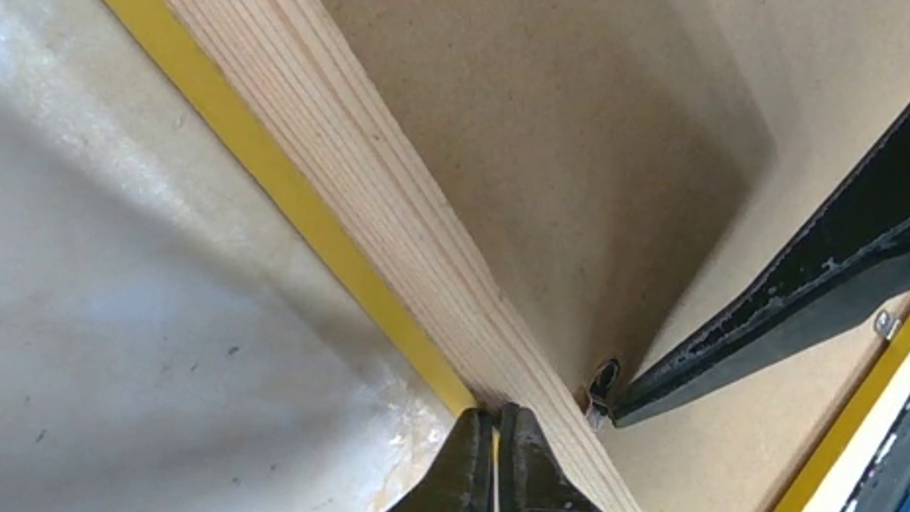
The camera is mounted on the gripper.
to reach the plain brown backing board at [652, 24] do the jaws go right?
Yes.
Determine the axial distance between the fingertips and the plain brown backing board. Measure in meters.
About 0.064 metres.
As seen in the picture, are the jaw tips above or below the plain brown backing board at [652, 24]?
Below.
